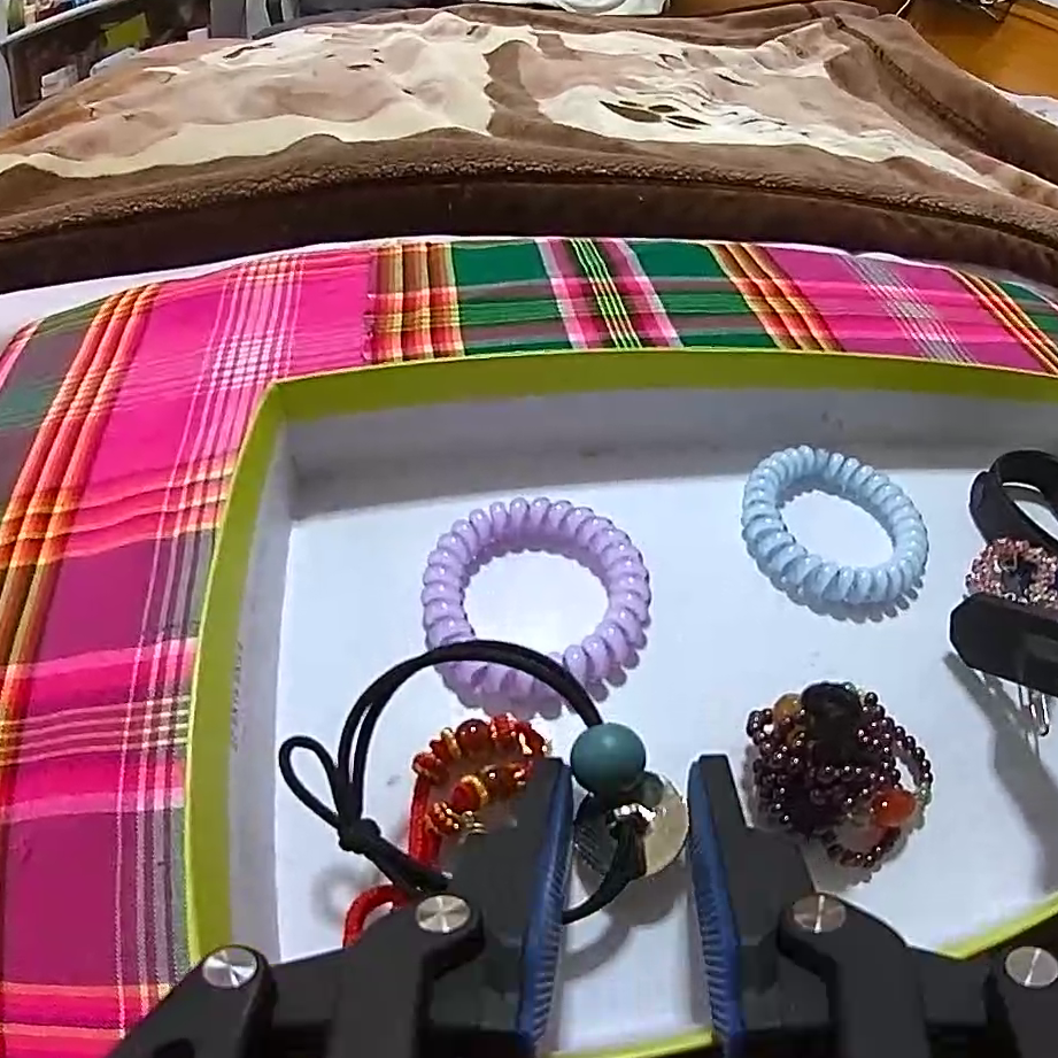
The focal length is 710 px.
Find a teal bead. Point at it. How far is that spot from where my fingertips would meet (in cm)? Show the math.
Where the fingertips would meet: at (624, 780), depth ≈ 13.1 cm
Teal bead: at (608, 757), depth ≈ 11.8 cm
Forward = object depth − fingertip depth = 11.8 − 13.1 = -1.3 cm
Right of the fingertips ≈ -0.3 cm
Down from the fingertips ≈ -0.7 cm
Distance = √(forward² + right² + down²) = √((-1.3)² + (-0.3)² + (-0.7)²) = 1.5 cm
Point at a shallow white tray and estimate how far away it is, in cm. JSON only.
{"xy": [346, 487], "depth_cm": 17.1}
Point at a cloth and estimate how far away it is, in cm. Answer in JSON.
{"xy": [263, 130], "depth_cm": 50.0}
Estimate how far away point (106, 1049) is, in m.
0.084
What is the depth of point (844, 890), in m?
0.126
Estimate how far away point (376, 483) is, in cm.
17.3
